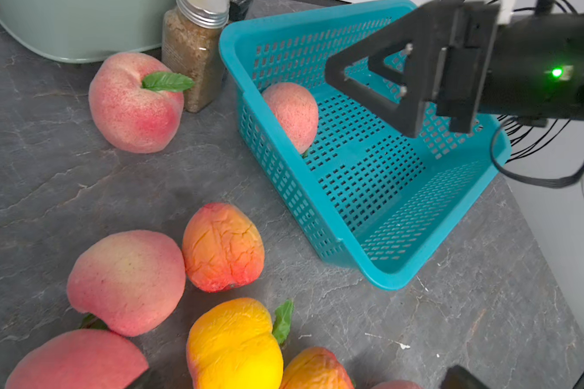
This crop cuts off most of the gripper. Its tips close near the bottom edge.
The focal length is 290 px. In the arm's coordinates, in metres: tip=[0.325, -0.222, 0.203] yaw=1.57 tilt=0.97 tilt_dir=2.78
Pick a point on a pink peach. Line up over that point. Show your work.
Pink peach: at (65, 380)
Where the gripper would land: (217, 364)
Offset right in the image ≈ -0.084 m
Offset up in the image ≈ -0.006 m
Image right, in the arm's axes = (cos(yaw), sin(yaw)) = (cos(1.57), sin(1.57)) = (0.001, 1.000)
Image up, in the arm's axes = (-sin(yaw), cos(yaw)) = (-1.000, 0.001)
Move = offset right * image right + offset up * image up = -0.084 * (0.001, 1.000) + (-0.006) * (-1.000, 0.001) = (0.006, -0.084) m
Goal = tip + move = (0.325, -0.222) + (0.006, -0.084) = (0.331, -0.306) m
Distance to move = sqrt(0.006^2 + (-0.084)^2) = 0.084 m
Lined up already (within 0.02 m)? 0.084 >= 0.02, so no
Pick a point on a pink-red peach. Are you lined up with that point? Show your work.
Pink-red peach: at (126, 280)
Where the gripper would land: (217, 364)
Offset right in the image ≈ -0.065 m
Offset up in the image ≈ 0.048 m
Image right, in the arm's axes = (cos(yaw), sin(yaw)) = (cos(1.57), sin(1.57)) = (0.001, 1.000)
Image up, in the arm's axes = (-sin(yaw), cos(yaw)) = (-1.000, 0.001)
Move = offset right * image right + offset up * image up = -0.065 * (0.001, 1.000) + 0.048 * (-1.000, 0.001) = (-0.048, -0.065) m
Goal = tip + move = (0.325, -0.222) + (-0.048, -0.065) = (0.277, -0.287) m
Distance to move = sqrt((-0.048)^2 + (-0.065)^2) = 0.081 m
Lined up (within 0.02 m)? 0.081 >= 0.02, so no
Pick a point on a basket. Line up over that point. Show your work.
Basket: at (379, 192)
Where the gripper would land: (217, 364)
Offset right in the image ≈ 0.220 m
Offset up in the image ≈ 0.201 m
Image right, in the arm's axes = (cos(yaw), sin(yaw)) = (cos(1.57), sin(1.57)) = (0.001, 1.000)
Image up, in the arm's axes = (-sin(yaw), cos(yaw)) = (-1.000, 0.001)
Move = offset right * image right + offset up * image up = 0.220 * (0.001, 1.000) + 0.201 * (-1.000, 0.001) = (-0.201, 0.220) m
Goal = tip + move = (0.325, -0.222) + (-0.201, 0.220) = (0.124, -0.002) m
Distance to move = sqrt((-0.201)^2 + 0.220^2) = 0.298 m
Lined up already (within 0.02 m)? 0.298 >= 0.02, so no
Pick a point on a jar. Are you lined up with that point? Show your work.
Jar: at (196, 19)
Where the gripper would land: (217, 364)
Offset right in the image ≈ -0.052 m
Offset up in the image ≈ 0.245 m
Image right, in the arm's axes = (cos(yaw), sin(yaw)) = (cos(1.57), sin(1.57)) = (0.001, 1.000)
Image up, in the arm's axes = (-sin(yaw), cos(yaw)) = (-1.000, 0.001)
Move = offset right * image right + offset up * image up = -0.052 * (0.001, 1.000) + 0.245 * (-1.000, 0.001) = (-0.245, -0.052) m
Goal = tip + move = (0.325, -0.222) + (-0.245, -0.052) = (0.080, -0.274) m
Distance to move = sqrt((-0.245)^2 + (-0.052)^2) = 0.250 m
Lined up (within 0.02 m)? 0.250 >= 0.02, so no
